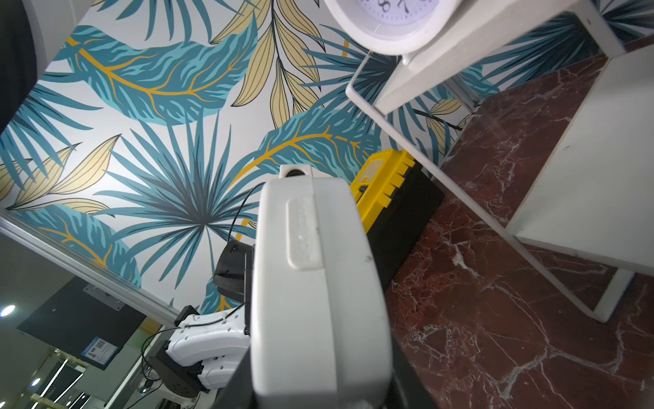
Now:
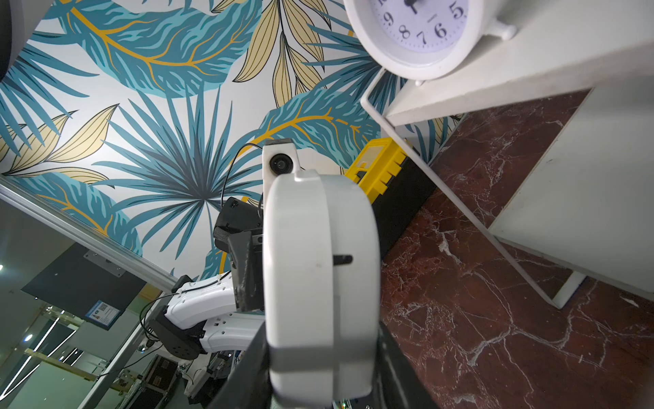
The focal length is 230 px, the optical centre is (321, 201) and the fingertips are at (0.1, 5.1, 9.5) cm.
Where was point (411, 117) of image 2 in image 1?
[401, 96]
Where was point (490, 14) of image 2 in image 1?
out of view
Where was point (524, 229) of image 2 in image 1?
[545, 227]
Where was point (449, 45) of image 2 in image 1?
[434, 7]
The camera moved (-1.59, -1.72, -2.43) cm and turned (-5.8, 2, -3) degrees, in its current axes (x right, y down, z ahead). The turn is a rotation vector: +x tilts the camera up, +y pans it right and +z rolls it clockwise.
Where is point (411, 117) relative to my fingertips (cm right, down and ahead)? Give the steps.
Match in image 1: (401, 96)
Lens distortion: small
With the camera's turn undone = (401, 96) rotated by (5.8, -2, 3) degrees = (402, 72)
Parallax in y = 72 − 117 = -45 px
Pixels from centre = 72 − 201 = -129 px
Depth = (focal length × move down − pixels from centre × move ahead) ÷ parallax = (230 × (-1.72) − (-129) × (-2.43)) ÷ (-45) = (-395.6 − 313.47) ÷ (-45) = -709.07 ÷ (-45) = 15.8 cm
Right of the camera ≈ 6.2 cm
Down from the camera ≈ -5.4 cm
From the fingertips = (right, down, depth) − fingertips = (6.2, -5.4, 15.8) − (0.1, 5.1, 9.5) = (6.1, -10.5, 6.3) cm
Between the fingers? no
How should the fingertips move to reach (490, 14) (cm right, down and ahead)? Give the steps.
Match in image 1: out of view, so can't triangulate
Depth by eye ≈ 10.8 cm
Right of the camera ≈ 8.0 cm
Down from the camera ≈ -8.2 cm
From the fingertips = (right, down, depth) − fingertips = (8.0, -8.2, 10.8) − (0.1, 5.1, 9.5) = (7.9, -13.3, 1.3) cm
Between the fingers? no
